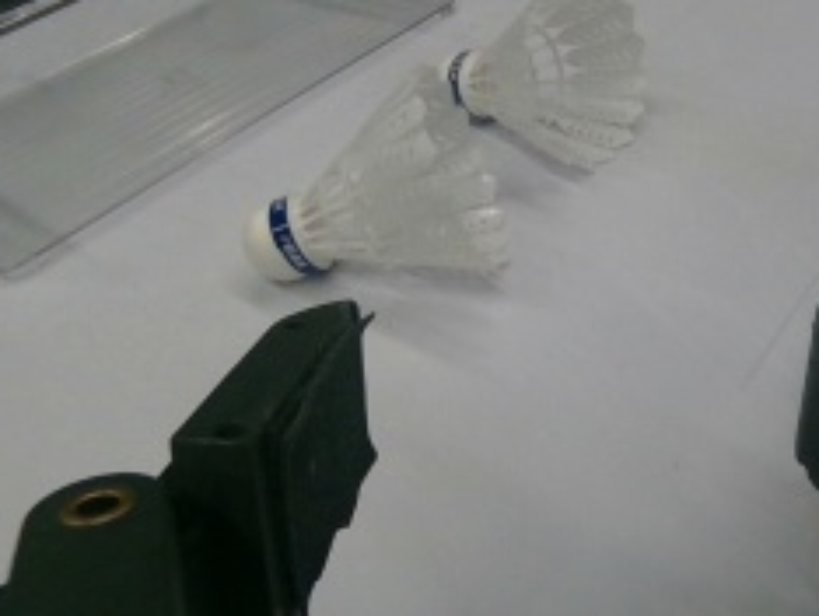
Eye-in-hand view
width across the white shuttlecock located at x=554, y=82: 0.058 m
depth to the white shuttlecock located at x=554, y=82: 0.275 m
